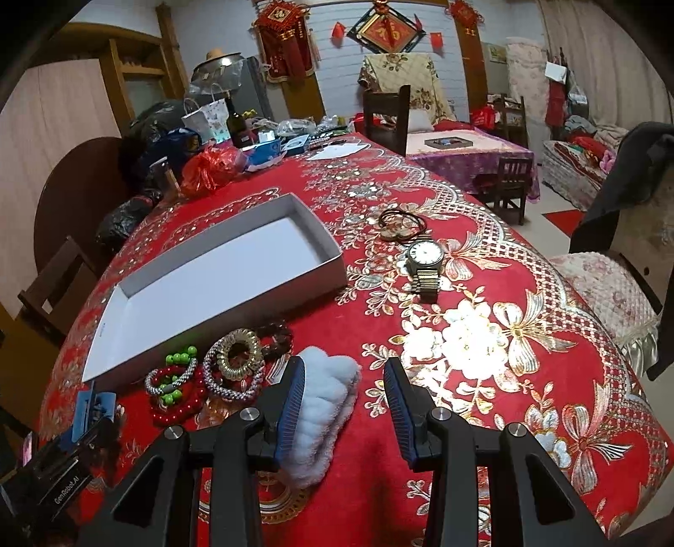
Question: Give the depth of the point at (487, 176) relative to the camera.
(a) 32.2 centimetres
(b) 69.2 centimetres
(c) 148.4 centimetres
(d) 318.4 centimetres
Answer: (c) 148.4 centimetres

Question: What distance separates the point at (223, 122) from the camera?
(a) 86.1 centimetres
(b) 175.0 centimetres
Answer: (a) 86.1 centimetres

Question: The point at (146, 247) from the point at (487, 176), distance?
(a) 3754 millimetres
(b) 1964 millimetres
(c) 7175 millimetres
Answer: (b) 1964 millimetres

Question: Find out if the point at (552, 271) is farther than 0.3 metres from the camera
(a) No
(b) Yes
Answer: (a) No

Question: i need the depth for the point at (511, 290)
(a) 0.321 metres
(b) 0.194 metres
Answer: (b) 0.194 metres

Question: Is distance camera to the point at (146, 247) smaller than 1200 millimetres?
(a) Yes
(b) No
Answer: (a) Yes

